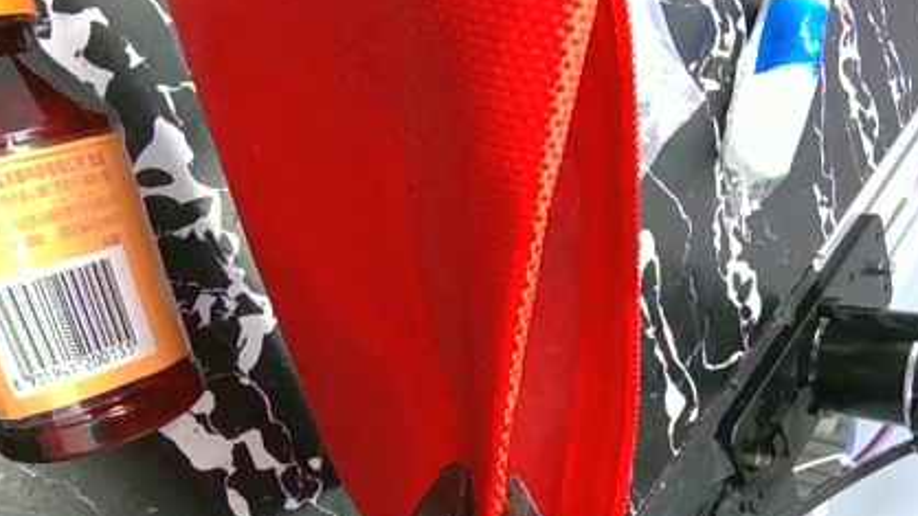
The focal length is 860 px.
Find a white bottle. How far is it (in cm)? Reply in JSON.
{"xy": [780, 64], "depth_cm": 38.0}
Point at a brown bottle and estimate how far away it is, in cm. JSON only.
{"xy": [5, 170], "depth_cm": 15.3}
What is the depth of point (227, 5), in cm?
12.9
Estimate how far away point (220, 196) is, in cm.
22.6
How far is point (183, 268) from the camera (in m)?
0.222
